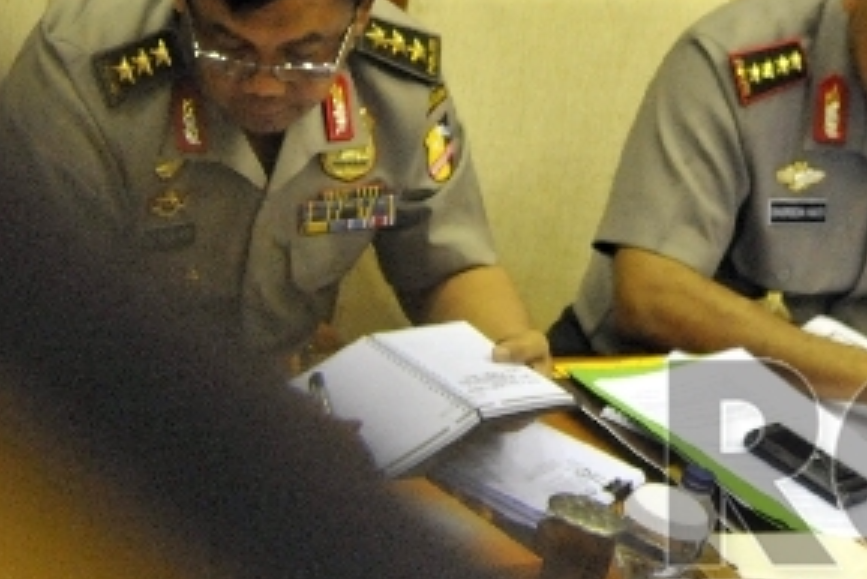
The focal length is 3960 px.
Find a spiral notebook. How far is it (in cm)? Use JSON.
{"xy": [424, 391], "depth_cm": 343.6}
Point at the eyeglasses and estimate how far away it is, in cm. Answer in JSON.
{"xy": [271, 67], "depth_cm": 397.8}
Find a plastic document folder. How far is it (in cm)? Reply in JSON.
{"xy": [823, 424], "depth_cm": 408.9}
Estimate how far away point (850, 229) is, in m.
4.589
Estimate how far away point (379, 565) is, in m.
1.688
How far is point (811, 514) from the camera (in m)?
3.892
